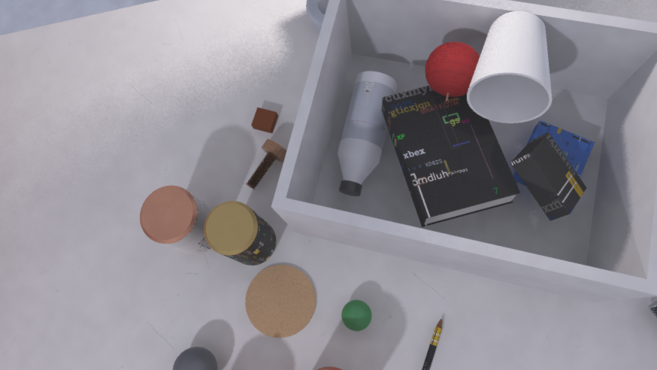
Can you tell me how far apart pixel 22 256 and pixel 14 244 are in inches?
0.99

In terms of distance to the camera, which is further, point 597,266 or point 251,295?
point 251,295

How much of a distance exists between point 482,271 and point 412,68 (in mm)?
318

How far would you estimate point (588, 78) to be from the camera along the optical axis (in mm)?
695

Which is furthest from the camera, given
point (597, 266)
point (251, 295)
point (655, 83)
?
point (251, 295)

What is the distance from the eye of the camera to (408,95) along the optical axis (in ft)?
2.202

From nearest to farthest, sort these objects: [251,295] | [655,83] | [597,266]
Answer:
[655,83] < [597,266] < [251,295]

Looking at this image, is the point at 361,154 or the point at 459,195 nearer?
the point at 459,195

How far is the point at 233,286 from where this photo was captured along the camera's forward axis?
718 mm

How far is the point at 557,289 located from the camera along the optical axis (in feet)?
2.085

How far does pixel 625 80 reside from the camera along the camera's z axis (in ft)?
2.219

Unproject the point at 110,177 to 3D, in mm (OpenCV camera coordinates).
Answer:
(-328, -11, 778)

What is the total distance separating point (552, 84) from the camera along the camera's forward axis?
0.732 metres

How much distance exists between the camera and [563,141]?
2.274ft

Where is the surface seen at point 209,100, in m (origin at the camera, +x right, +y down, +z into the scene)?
(-0.184, -0.130, 0.795)

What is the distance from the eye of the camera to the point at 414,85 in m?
0.765

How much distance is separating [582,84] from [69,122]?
2.507 ft

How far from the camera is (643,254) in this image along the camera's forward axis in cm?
52.8

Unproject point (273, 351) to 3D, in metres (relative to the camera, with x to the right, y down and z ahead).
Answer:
(-0.074, 0.223, 0.690)

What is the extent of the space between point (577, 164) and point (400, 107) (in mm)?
248

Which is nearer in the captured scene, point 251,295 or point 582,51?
point 582,51

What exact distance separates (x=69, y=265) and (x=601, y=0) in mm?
880

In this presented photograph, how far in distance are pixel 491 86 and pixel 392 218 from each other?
8.58 inches
